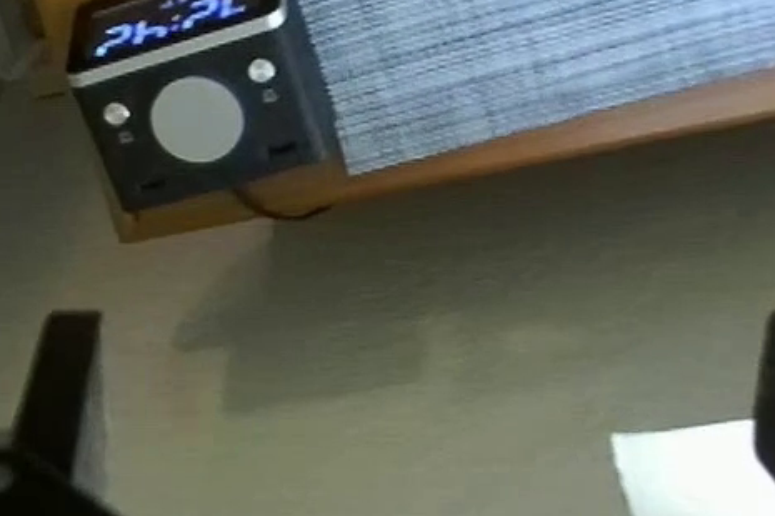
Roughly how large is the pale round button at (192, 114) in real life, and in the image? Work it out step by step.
Actual size ≈ 4.0 cm
Edge pixels: (164, 86), (230, 152)
Size in the image = sqrt((230 - 164)^2 + (152 - 86)^2) = 93 px
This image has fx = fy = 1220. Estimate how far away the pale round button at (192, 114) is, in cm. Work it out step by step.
Depth = focal length * actual size / size in the image = 1220 * 4.0 / 93 = 52.5 cm
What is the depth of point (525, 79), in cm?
56.2
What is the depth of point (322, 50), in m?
0.568
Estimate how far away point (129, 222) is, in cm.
61.0
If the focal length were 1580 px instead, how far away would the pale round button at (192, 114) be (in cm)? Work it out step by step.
Depth = focal length * actual size / size in the image = 1580 * 4.0 / 93 = 68.0 cm
